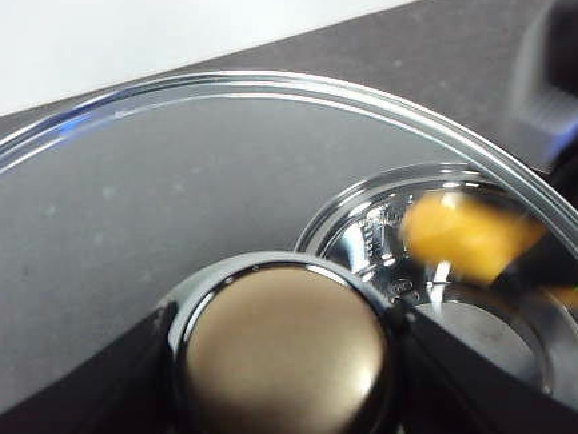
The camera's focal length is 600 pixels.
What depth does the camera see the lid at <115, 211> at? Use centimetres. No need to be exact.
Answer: 65
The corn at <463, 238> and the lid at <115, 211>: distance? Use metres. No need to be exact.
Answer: 0.46
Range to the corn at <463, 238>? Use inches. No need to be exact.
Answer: 11
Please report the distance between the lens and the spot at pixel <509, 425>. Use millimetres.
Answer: 81
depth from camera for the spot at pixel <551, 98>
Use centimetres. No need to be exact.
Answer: 24
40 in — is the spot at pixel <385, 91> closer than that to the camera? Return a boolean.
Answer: True
